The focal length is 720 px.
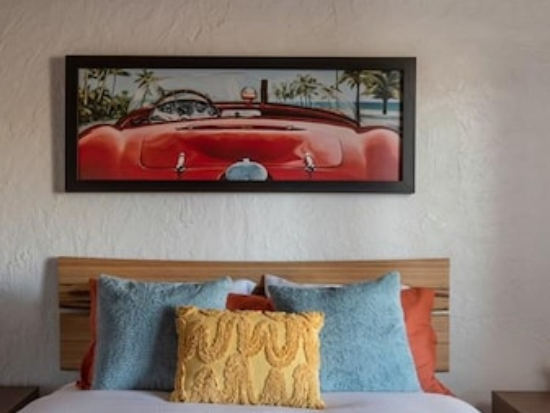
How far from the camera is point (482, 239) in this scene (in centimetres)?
299

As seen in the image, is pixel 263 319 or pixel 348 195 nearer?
pixel 263 319

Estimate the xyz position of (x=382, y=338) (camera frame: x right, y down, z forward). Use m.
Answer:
(0.36, 0.45, 2.44)

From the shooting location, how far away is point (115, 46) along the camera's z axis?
9.63ft

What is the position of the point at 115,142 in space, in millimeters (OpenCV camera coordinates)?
(-654, -260, 2912)

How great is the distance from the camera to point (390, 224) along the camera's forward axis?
2.97 metres

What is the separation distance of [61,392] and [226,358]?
0.60 meters

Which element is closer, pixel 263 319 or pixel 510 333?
pixel 263 319

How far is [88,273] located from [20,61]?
0.91 m

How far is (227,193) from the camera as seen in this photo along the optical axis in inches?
116

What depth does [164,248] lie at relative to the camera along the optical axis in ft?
9.64

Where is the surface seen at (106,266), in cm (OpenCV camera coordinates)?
(-69, 25, 290)

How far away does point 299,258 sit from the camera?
116 inches

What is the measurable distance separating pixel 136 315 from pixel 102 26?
124 cm

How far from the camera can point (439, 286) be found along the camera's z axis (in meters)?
2.96

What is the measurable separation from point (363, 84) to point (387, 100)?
0.12m

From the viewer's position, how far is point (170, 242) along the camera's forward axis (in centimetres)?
294

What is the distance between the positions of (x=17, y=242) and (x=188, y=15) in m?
1.17

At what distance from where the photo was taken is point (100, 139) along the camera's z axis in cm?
291

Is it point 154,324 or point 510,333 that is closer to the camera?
point 154,324

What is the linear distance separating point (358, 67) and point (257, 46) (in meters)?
0.42
